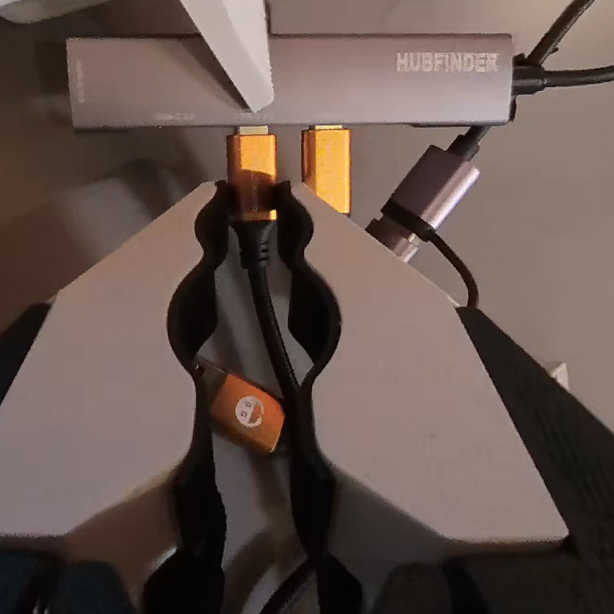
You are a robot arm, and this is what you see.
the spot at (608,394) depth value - 0.22 meters
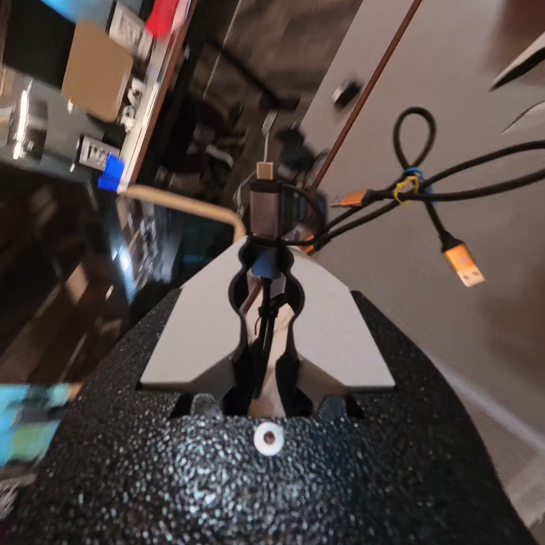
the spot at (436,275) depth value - 0.38 meters
